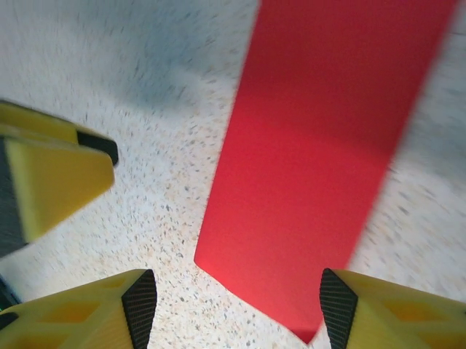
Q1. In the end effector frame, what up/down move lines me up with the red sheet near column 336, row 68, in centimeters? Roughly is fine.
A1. 6 centimetres up.

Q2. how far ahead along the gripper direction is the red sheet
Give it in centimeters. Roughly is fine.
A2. 9 centimetres.

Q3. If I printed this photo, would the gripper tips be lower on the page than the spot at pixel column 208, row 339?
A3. No.

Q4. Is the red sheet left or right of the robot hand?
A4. Right.

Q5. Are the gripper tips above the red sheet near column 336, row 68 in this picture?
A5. No.

